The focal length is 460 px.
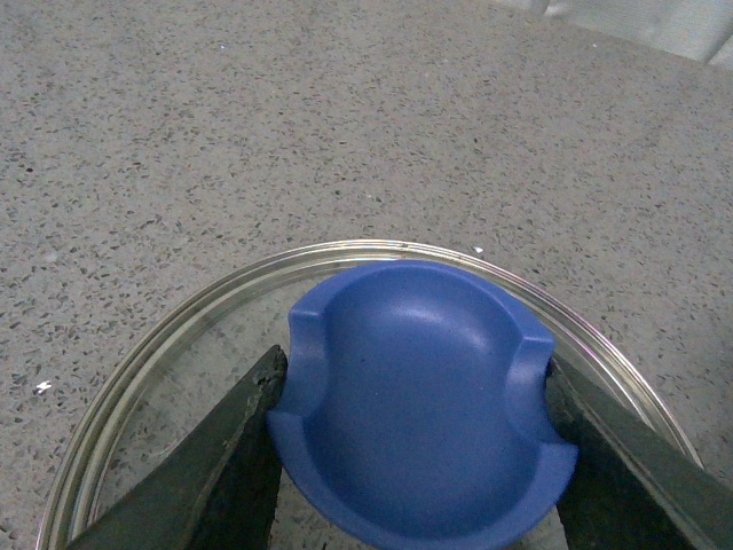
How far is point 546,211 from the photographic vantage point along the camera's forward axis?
20.7cm

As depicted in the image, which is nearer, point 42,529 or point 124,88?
point 42,529

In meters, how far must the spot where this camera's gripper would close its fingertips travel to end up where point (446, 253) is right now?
0.079

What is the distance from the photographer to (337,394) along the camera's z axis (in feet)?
0.286

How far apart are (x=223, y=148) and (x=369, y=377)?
15.1 centimetres

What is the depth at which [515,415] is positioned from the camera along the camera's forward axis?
0.083 meters

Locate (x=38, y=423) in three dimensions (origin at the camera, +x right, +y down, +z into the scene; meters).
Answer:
(-0.091, 0.039, 0.125)

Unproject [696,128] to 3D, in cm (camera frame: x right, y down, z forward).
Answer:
(20.0, -9.3, 27.3)

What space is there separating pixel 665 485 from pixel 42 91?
270 millimetres

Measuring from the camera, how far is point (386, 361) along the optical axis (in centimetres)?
9.3

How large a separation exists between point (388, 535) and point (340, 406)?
0.024 meters

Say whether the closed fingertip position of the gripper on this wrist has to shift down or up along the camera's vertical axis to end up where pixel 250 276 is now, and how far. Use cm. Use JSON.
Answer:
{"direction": "up", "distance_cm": 2.0}

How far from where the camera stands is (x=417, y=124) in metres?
0.234

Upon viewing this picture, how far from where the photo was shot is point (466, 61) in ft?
0.928

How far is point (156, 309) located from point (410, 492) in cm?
10.9

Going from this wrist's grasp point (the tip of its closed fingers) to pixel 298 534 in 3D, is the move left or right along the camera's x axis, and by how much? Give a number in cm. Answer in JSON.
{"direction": "left", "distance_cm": 2.8}

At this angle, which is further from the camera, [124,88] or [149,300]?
[124,88]

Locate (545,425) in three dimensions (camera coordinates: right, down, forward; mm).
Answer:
(32, 25, 81)

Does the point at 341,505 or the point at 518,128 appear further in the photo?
the point at 518,128

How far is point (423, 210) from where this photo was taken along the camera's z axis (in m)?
0.197

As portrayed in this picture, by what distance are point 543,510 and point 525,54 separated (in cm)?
30.4

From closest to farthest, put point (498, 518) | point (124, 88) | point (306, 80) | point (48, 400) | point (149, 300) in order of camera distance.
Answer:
point (498, 518), point (48, 400), point (149, 300), point (124, 88), point (306, 80)

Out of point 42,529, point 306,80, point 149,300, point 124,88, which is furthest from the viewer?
point 306,80

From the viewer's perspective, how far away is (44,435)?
12.3cm

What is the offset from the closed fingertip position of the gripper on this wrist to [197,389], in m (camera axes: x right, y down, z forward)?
(-0.061, 0.013, 0.034)

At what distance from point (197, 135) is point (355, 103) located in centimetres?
8.2

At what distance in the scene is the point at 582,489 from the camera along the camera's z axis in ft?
0.271
